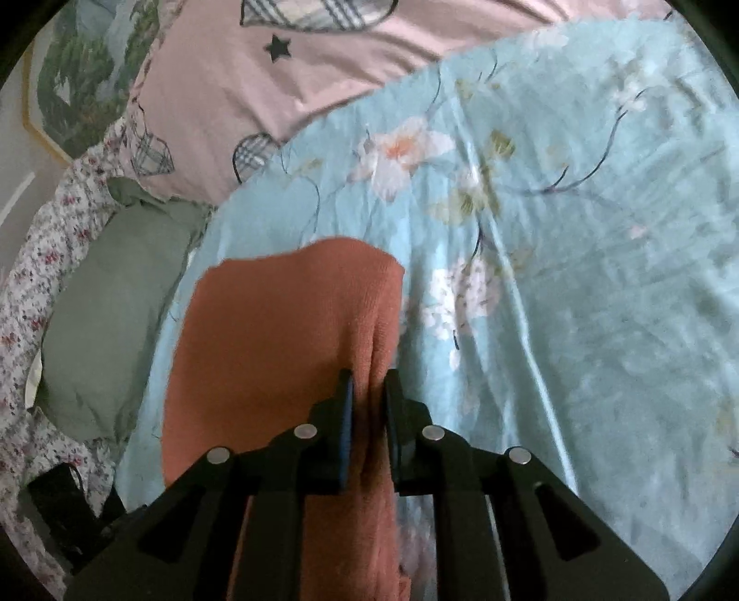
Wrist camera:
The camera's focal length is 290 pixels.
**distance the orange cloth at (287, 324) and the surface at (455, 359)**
about 3.8 inches

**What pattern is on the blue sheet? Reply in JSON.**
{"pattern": "floral, with blossoms and thin branches"}

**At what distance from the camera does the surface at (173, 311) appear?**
about 18.6 inches

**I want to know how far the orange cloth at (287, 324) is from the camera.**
about 6.3 inches

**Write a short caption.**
A black gripper holds a rust-orange cloth over a bed with a light blue floral sheet.

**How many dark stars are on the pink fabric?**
There is one dark star visible on the pink fabric.

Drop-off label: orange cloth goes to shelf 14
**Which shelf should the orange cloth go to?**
Shelf 14

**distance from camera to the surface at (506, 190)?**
about 6.2 inches

